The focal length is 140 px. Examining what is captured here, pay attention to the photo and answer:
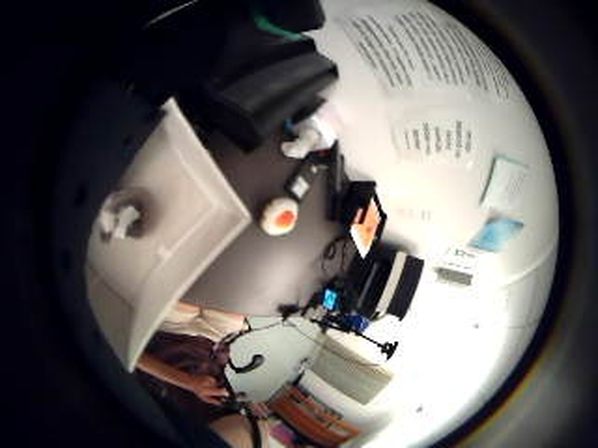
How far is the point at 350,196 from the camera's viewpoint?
2.021ft

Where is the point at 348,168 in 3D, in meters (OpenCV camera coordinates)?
(0.203, -0.212, 0.600)

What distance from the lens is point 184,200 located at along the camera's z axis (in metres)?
0.25

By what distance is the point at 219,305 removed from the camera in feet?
1.03

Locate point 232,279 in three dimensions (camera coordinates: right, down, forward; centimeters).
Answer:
(-19.6, 17.6, 34.4)

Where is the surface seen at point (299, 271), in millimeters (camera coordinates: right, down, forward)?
(-13, 204, 493)

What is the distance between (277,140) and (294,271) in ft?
1.49

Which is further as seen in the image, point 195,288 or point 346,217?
point 346,217

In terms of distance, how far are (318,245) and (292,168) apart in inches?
12.09

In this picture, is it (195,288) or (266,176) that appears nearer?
(195,288)

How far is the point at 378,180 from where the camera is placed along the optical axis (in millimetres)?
559

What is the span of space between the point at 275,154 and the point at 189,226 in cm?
32.4

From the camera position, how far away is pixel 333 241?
0.61 m

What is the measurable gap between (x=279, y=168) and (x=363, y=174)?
0.37m

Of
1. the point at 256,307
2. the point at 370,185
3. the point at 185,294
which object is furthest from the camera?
the point at 370,185

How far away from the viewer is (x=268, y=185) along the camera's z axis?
41.5 cm

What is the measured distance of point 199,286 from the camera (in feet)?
0.93

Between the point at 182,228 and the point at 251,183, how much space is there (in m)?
0.21

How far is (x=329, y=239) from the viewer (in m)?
0.59

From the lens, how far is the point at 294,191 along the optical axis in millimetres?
447

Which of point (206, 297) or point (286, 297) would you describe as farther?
point (286, 297)

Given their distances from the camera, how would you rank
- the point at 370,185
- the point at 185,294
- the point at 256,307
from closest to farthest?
1. the point at 185,294
2. the point at 256,307
3. the point at 370,185

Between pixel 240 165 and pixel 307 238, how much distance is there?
332 millimetres
